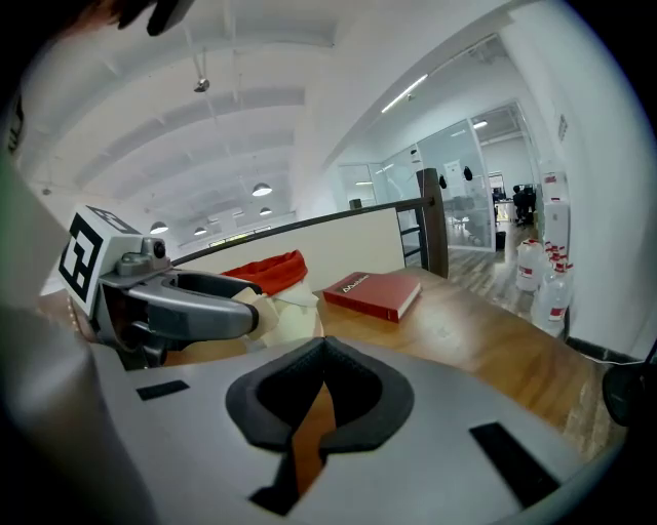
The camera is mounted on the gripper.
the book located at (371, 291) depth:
41 cm
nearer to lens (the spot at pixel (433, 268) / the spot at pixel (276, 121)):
The spot at pixel (433, 268)
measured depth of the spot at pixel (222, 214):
461 cm
